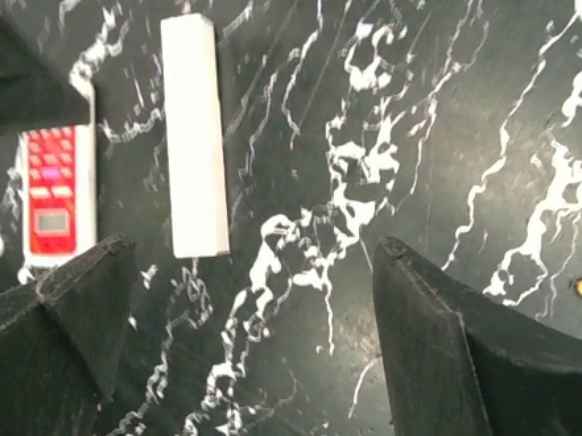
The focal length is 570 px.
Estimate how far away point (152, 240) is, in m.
0.39
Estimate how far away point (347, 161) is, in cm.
35.3
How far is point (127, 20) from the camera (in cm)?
40.7
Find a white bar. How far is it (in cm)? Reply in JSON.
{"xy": [194, 132], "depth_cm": 35.8}
